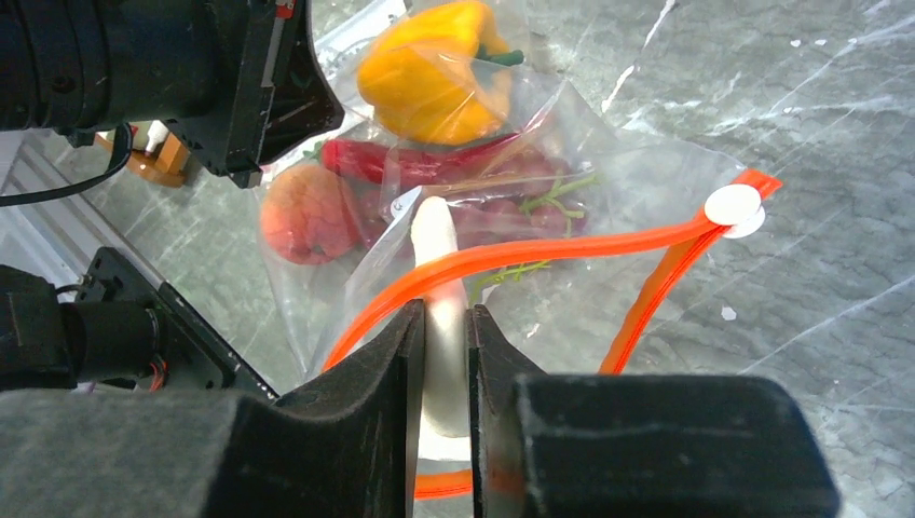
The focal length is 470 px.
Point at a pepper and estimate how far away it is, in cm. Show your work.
Pixel: (436, 108)
Endpoints: (380, 123), (501, 39)
Span in the image = sqrt((501 - 380)**2 + (123 - 39)**2) = 147 px
True span ~ 8.2 cm
Depth = focal length * true span / span in the image = 470 * 8.2 / 147 = 26.2 cm
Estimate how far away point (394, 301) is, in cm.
14.1
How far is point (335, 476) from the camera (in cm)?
5.3
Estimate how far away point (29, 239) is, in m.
0.486
